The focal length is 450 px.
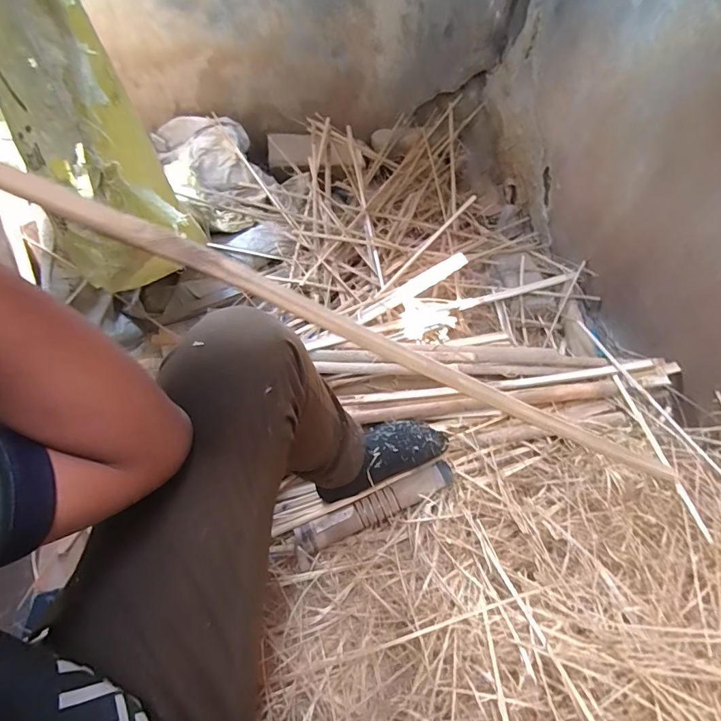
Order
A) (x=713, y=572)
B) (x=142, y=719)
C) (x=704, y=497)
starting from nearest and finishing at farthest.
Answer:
(x=142, y=719) < (x=713, y=572) < (x=704, y=497)

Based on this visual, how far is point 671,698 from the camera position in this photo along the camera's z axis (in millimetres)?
521

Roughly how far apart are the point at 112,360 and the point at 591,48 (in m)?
1.193

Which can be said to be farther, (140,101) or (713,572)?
(140,101)

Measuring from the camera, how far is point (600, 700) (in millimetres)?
536

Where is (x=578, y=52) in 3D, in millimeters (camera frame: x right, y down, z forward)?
(489, -700, 1050)

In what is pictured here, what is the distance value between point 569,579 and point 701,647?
16.0 cm

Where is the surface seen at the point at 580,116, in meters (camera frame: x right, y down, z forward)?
(0.509, -0.572, 1.083)

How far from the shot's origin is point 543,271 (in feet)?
3.893

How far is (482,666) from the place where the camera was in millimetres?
570

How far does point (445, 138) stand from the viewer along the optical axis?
53.12 inches

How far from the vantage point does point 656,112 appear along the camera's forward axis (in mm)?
860

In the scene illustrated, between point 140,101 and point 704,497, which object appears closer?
point 704,497

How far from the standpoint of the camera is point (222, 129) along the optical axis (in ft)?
3.991

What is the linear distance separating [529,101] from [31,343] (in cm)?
137.0

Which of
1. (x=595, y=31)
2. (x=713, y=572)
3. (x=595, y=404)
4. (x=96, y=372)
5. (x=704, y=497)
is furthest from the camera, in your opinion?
(x=595, y=31)

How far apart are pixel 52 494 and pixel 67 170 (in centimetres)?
46.9

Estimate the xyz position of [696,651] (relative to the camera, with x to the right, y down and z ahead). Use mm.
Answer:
(392, 342, 548)

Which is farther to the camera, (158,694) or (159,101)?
(159,101)

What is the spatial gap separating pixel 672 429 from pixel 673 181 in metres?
0.454

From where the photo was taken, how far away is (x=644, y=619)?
1.922ft

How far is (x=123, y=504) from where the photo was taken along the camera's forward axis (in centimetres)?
30.6

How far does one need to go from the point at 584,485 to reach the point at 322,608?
0.455 metres
